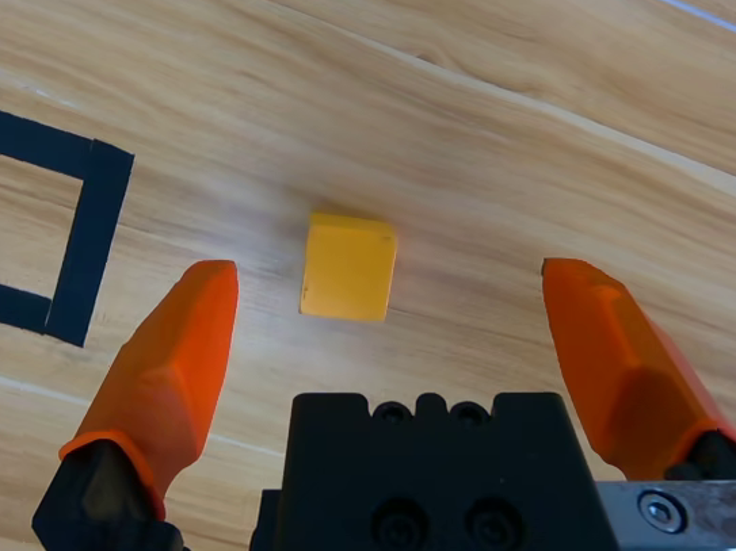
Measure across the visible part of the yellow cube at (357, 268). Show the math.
Actual span ≈ 3.8 cm
Edges: (305, 262), (392, 273)
Span in the image = √((392 - 305)² + (273 - 262)²) = 88 px
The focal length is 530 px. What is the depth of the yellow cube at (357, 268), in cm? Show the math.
Depth = focal length · actual span / span in the image = 530 · 3.8 / 88 = 22.9 cm
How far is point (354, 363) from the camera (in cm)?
28.0
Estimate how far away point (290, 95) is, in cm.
25.1
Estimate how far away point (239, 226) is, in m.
0.262
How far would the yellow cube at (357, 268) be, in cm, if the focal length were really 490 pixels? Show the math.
Depth = focal length · actual span / span in the image = 490 · 3.8 / 88 = 21.2 cm
